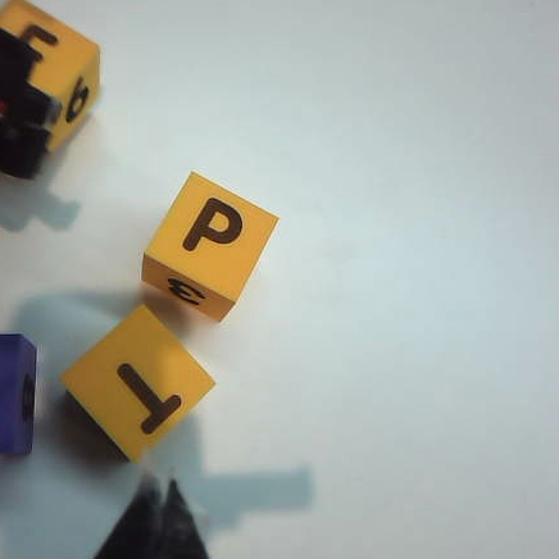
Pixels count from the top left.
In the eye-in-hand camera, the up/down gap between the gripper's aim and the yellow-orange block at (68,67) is 1.6 centimetres up.
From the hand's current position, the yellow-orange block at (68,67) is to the left.
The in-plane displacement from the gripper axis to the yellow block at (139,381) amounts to 2.8 centimetres left and 9.7 centimetres down.
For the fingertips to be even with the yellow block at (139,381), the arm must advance 13.1 centimetres.
